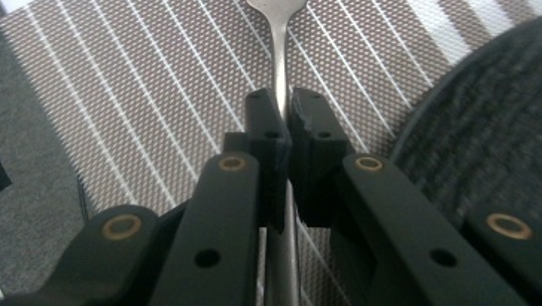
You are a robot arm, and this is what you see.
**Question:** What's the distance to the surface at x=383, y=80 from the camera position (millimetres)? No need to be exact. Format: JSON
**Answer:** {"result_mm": 134}

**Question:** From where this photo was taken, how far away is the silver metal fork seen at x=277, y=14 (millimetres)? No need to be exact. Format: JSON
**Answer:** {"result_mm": 125}

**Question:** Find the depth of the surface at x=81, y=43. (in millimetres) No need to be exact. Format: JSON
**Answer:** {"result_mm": 130}

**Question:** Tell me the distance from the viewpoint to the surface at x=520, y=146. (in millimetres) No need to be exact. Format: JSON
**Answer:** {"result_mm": 120}

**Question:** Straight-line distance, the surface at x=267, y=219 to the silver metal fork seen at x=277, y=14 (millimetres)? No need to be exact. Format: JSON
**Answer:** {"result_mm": 80}

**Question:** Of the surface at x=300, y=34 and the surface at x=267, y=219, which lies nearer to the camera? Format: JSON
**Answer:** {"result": "surface at x=267, y=219"}

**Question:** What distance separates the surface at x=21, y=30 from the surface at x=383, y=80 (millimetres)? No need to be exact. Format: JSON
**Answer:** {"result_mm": 151}

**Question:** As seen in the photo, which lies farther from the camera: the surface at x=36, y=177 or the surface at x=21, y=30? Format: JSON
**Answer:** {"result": "surface at x=36, y=177"}

